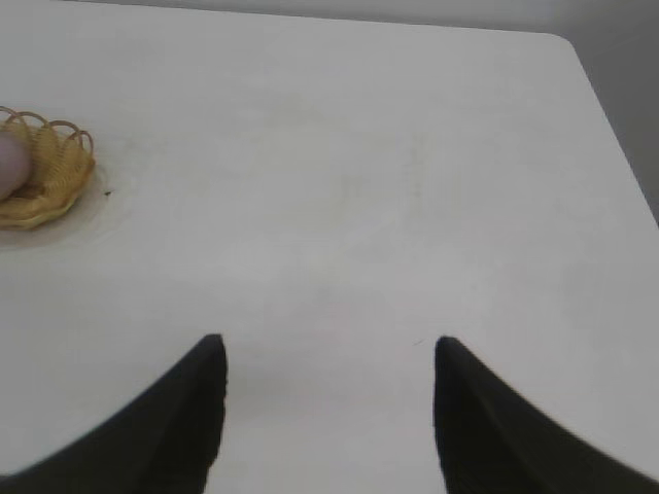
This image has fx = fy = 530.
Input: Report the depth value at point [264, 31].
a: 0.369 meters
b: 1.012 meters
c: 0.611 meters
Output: c
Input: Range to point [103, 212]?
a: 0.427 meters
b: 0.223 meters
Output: a
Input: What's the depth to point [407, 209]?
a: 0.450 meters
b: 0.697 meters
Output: a
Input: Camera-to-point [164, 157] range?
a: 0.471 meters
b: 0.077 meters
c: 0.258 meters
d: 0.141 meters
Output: a
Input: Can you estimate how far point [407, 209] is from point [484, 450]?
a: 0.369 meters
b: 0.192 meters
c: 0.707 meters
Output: a
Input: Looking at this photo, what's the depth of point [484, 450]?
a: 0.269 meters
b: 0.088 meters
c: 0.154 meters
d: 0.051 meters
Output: b
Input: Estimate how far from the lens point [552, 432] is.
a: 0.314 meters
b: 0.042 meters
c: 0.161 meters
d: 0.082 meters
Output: d
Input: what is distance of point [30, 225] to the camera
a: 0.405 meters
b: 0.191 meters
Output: a
